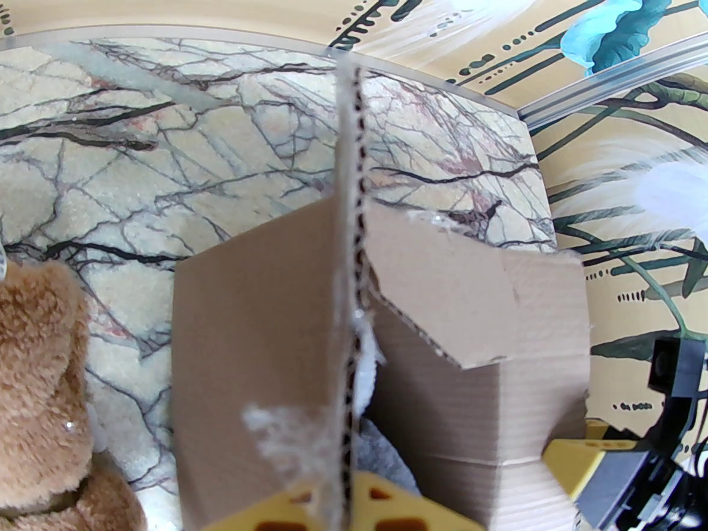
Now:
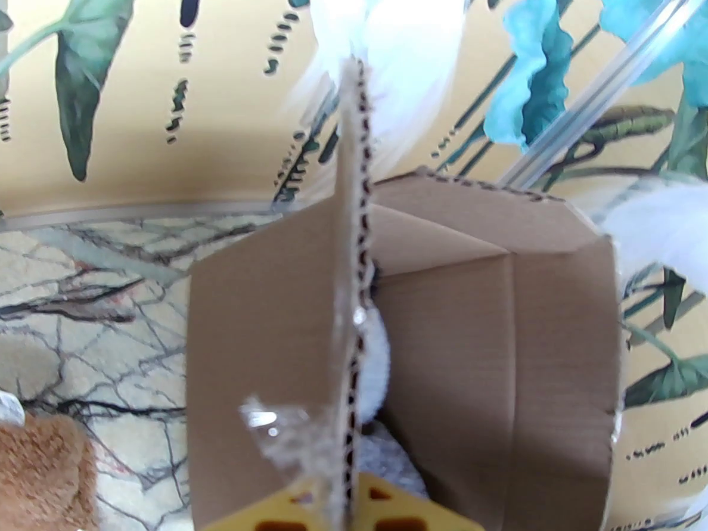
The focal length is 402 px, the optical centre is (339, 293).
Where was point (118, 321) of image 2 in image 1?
[136, 148]
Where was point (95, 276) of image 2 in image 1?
[115, 96]
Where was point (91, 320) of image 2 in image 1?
[103, 145]
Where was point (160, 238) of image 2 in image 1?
[200, 61]
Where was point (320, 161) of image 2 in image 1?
[393, 18]
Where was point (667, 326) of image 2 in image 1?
[684, 294]
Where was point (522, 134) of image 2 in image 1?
[592, 60]
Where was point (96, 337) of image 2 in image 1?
[106, 166]
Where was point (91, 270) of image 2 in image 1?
[111, 89]
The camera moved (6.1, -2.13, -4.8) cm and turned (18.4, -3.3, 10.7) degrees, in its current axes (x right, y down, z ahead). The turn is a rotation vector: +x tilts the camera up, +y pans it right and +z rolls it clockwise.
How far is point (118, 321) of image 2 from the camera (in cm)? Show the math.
Match in image 1: (136, 148)
Lens distortion: too large to triangulate
Estimated depth ~ 34.6 cm
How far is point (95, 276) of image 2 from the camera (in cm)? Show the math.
Match in image 1: (115, 96)
Lens distortion: too large to triangulate
Estimated depth ~ 35.4 cm
